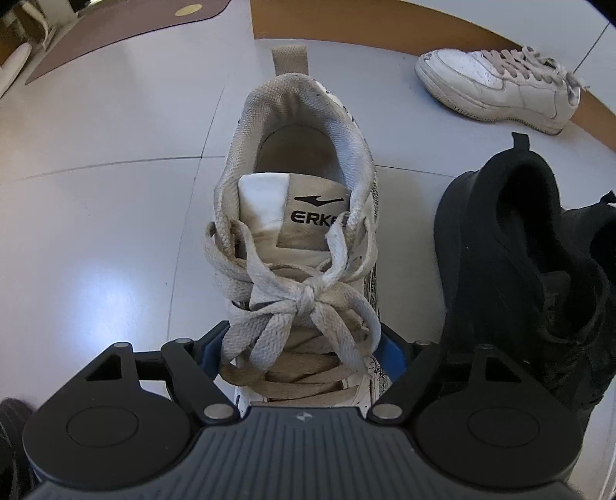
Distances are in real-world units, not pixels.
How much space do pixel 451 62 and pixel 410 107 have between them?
8.8 centimetres

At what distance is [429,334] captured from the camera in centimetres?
22.3

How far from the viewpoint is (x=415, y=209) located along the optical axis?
0.836ft

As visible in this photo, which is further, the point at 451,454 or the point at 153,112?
the point at 153,112

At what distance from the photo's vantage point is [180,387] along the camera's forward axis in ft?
0.20

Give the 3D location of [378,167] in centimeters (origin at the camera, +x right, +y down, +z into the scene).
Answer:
(7.2, -8.7, 26.7)

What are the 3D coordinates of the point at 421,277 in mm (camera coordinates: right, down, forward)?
(102, 19, 237)

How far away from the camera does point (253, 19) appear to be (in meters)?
0.30

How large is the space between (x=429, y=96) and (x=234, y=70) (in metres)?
0.26

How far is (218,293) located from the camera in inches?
9.01

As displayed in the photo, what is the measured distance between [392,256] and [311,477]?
0.719 feet

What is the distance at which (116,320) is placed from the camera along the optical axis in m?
0.22

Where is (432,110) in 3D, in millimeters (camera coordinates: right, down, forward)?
(156, -179, 295)

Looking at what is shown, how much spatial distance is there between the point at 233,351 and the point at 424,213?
21.9 centimetres

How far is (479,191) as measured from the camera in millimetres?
181

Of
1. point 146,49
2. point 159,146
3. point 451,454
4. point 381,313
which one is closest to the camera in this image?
point 451,454

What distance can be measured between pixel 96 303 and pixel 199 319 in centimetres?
11.5

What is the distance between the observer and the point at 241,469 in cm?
3.9

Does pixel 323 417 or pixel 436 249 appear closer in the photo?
pixel 323 417

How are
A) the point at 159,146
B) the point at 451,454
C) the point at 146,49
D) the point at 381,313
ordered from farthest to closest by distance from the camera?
the point at 146,49 → the point at 159,146 → the point at 381,313 → the point at 451,454

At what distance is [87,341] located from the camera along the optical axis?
0.21m

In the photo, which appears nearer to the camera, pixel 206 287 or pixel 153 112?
pixel 206 287

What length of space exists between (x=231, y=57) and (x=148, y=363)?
15.59 inches
